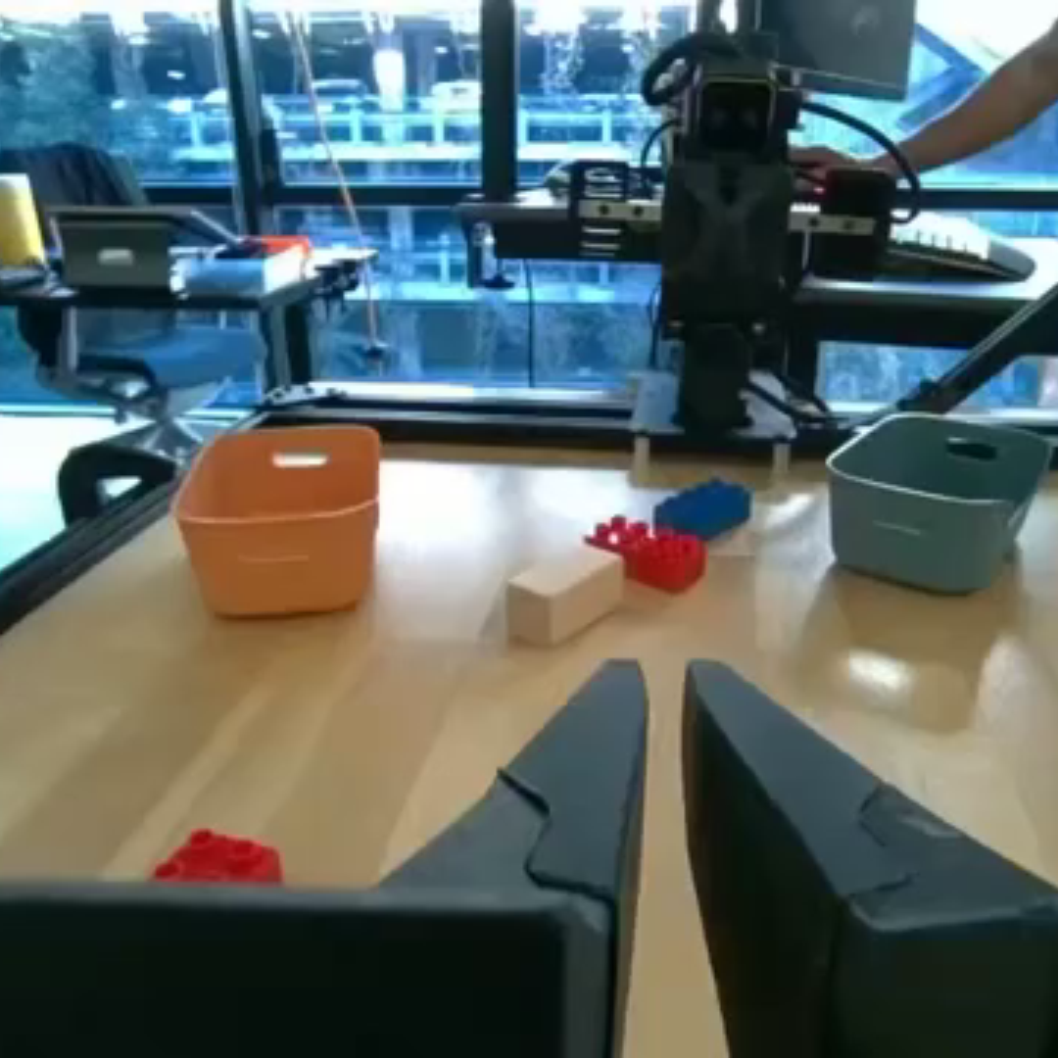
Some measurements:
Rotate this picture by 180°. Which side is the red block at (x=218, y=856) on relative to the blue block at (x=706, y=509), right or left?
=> right
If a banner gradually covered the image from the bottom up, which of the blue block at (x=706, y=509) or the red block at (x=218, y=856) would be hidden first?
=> the red block
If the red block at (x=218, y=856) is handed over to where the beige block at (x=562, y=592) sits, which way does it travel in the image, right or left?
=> right
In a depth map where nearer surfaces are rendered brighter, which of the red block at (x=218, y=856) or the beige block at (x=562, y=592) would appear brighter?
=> the red block
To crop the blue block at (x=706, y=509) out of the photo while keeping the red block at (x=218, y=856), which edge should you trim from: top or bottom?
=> top
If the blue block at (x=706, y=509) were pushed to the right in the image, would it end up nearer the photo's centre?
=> no
